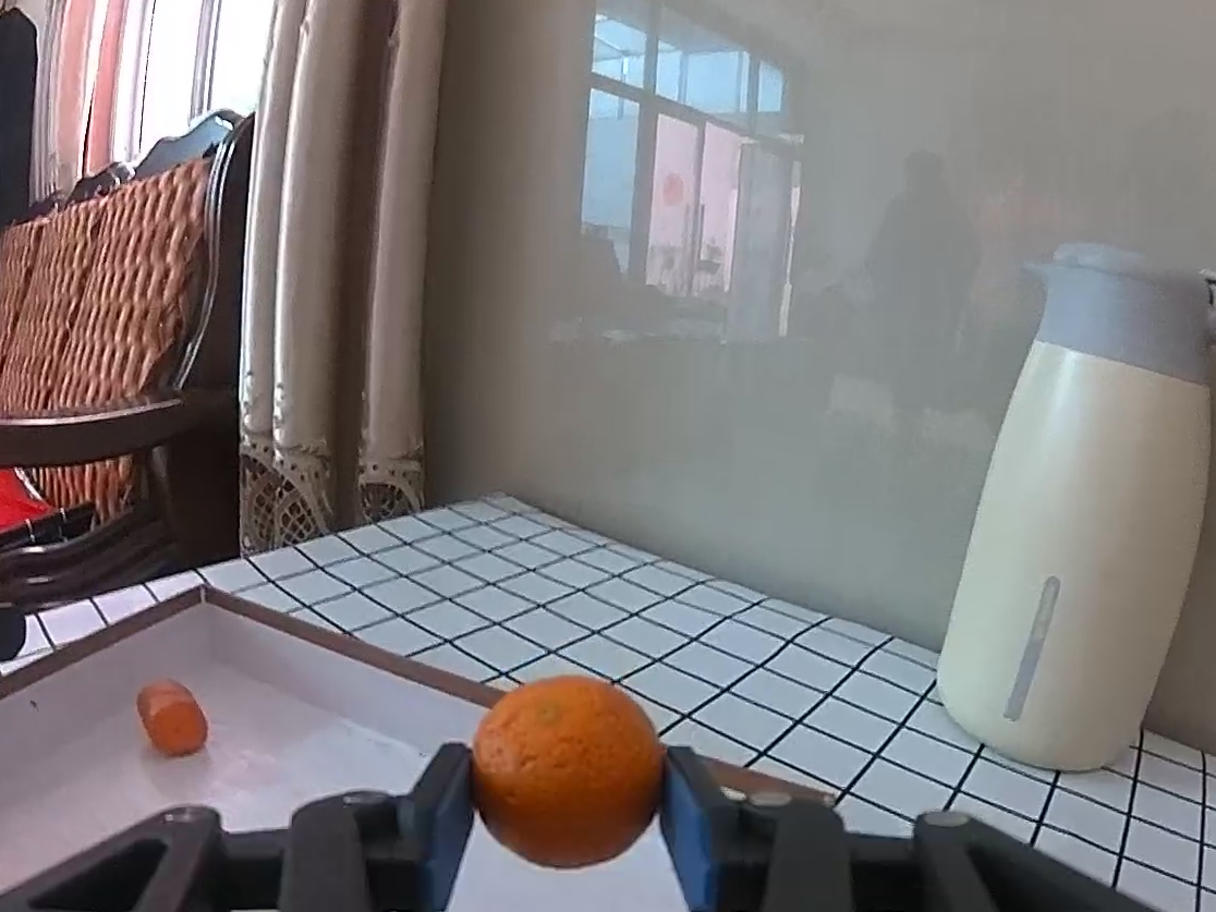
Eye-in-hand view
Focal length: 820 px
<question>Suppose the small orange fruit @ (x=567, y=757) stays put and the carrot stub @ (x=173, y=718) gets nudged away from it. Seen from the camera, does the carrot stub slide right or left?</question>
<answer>left</answer>
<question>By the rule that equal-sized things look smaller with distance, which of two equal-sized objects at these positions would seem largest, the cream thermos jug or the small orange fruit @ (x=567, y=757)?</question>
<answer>the small orange fruit</answer>
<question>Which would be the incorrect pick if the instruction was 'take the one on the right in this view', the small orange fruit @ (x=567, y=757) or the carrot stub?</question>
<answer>the carrot stub</answer>
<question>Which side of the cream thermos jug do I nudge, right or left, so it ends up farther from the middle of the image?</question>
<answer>left</answer>
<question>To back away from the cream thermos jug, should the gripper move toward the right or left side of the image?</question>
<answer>left</answer>
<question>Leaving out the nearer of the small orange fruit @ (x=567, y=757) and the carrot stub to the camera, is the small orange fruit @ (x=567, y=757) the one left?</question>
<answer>no</answer>
